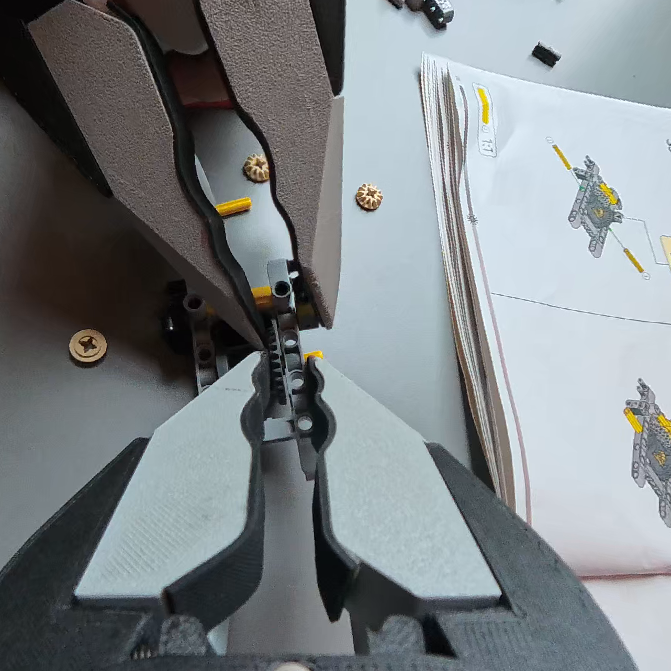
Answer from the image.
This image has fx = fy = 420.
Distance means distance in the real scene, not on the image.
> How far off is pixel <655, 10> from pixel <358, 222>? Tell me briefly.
Pixel <358, 222> and pixel <655, 10> are 0.304 meters apart.
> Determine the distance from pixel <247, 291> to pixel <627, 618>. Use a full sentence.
A straight line from pixel <247, 291> to pixel <627, 618> would be 0.200 meters long.
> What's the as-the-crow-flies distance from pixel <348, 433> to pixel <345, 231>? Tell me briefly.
As the crow flies, pixel <348, 433> to pixel <345, 231> is 0.131 meters.
